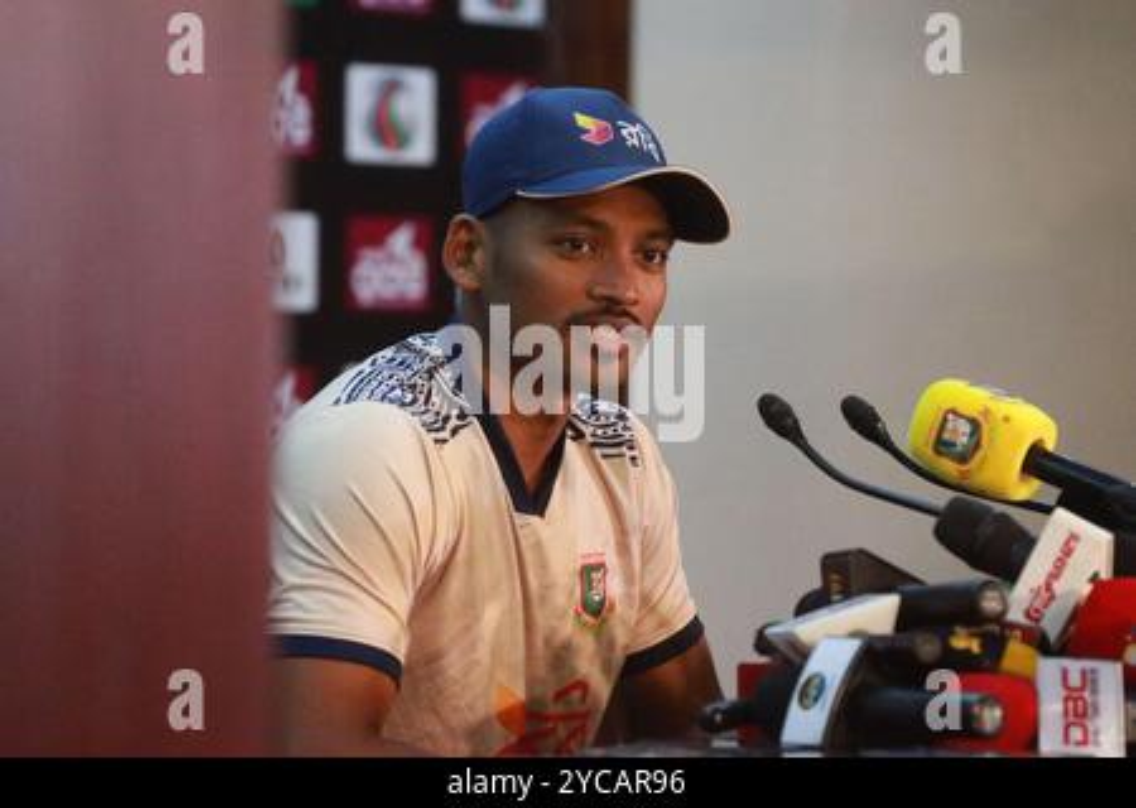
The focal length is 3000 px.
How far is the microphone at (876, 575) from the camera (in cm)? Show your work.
Edge pixels: (825, 597), (921, 579)
Actual size across the view ≈ 7.7 cm
Size in pixels = √((921 − 825)² + (597 − 579)²) = 98 px
Distance from the camera = focal length × actual size ÷ size in pixels = 3000 × 7.7 ÷ 98 = 235.7 cm
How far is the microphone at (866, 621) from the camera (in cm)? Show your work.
Edge pixels: (756, 643), (1007, 595)
Actual size across the view ≈ 18.9 cm
Size in pixels = √((1007 − 756)² + (643 − 595)²) = 256 px
Distance from the camera = focal length × actual size ÷ size in pixels = 3000 × 18.9 ÷ 256 = 221.5 cm
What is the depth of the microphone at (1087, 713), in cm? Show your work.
Edge pixels: (1081, 659), (1081, 755)
Actual size across the view ≈ 6.9 cm
Size in pixels = 755 − 659 = 96 px
Distance from the camera = focal length × actual size ÷ size in pixels = 3000 × 6.9 ÷ 96 = 215.6 cm
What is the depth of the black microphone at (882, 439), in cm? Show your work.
Edge pixels: (841, 399), (1045, 515)
Actual size across the view ≈ 19.8 cm
Size in pixels = √((1045 − 841)² + (515 − 399)²) = 235 px
Distance from the camera = focal length × actual size ÷ size in pixels = 3000 × 19.8 ÷ 235 = 252.8 cm
